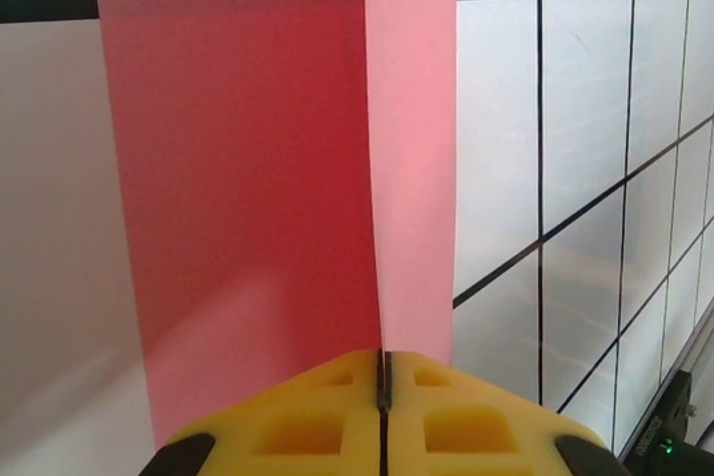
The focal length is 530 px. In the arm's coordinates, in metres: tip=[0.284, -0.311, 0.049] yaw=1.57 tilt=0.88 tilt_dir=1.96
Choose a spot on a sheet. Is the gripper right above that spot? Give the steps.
Sheet: pixel (260, 155)
Where the gripper would land: (256, 316)
Error right in the picture: about 0.002 m
Error up in the picture: about 0.037 m
Picture right, in the arm's axes = (cos(yaw), sin(yaw)) = (cos(1.57), sin(1.57)) = (0.001, 1.000)
Picture up, in the arm's axes = (-sin(yaw), cos(yaw)) = (-1.000, 0.001)
Move = error right * picture right + error up * picture up = 0.002 * (0.001, 1.000) + 0.037 * (-1.000, 0.001) = (-0.037, 0.002) m
Target = tip + move = (0.284, -0.311) + (-0.037, 0.002) = (0.247, -0.309) m
Length of the move = sqrt((-0.037)^2 + 0.002^2) = 0.037 m
Lined up (within 0.02 m)? 0.037 >= 0.02, so no
